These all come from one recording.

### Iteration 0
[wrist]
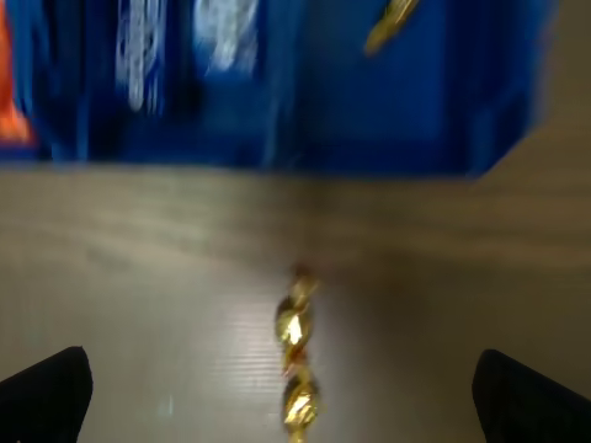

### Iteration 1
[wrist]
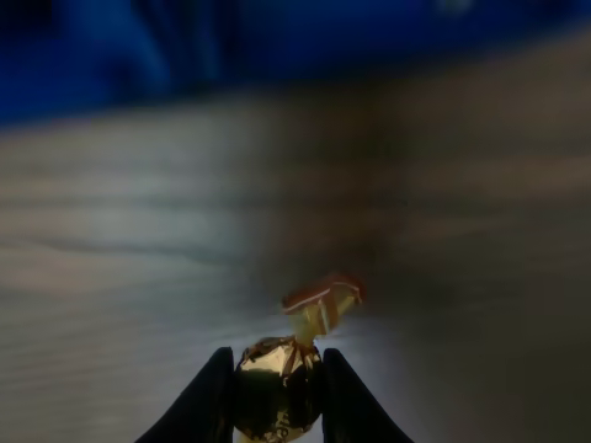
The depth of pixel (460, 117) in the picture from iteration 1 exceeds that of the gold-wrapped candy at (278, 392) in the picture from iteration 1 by 68 mm.

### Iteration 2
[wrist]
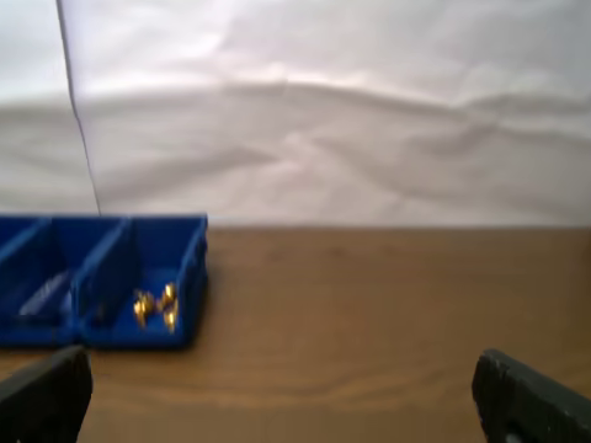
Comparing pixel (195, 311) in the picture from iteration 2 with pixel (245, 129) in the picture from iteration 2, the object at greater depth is pixel (245, 129) in the picture from iteration 2.
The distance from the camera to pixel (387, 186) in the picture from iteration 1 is 152 mm.
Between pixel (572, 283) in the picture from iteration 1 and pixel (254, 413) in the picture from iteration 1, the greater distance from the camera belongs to pixel (572, 283) in the picture from iteration 1.
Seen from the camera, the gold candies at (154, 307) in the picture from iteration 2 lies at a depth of 452 mm.
